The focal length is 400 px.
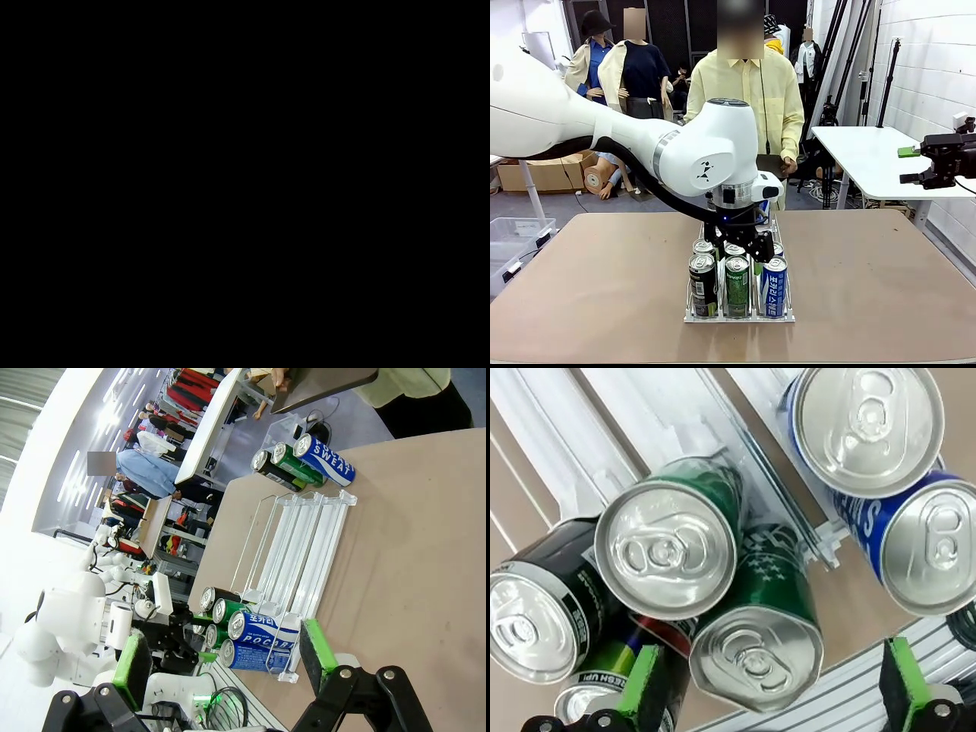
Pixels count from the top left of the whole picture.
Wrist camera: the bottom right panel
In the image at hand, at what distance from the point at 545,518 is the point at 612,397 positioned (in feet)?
0.364

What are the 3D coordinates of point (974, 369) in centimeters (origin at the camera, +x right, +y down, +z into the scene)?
(17.6, -12.6, 23.0)

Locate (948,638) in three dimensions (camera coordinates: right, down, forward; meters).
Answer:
(0.280, 0.117, 0.460)

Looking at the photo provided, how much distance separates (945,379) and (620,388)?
0.745 ft

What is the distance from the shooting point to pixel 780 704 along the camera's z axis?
0.508 feet

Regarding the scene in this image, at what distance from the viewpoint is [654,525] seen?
136 mm

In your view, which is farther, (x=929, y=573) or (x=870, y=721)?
(x=870, y=721)

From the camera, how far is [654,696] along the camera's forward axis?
0.123 metres

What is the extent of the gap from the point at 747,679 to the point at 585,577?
0.079 metres

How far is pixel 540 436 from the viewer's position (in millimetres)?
260

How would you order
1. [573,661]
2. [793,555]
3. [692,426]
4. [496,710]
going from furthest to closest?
[496,710] > [692,426] > [793,555] > [573,661]

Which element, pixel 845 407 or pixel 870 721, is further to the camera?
pixel 870 721

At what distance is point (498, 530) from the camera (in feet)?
0.972

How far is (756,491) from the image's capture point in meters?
0.261

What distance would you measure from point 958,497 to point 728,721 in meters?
0.483

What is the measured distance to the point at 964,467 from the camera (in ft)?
0.829

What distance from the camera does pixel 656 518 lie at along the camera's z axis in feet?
0.443
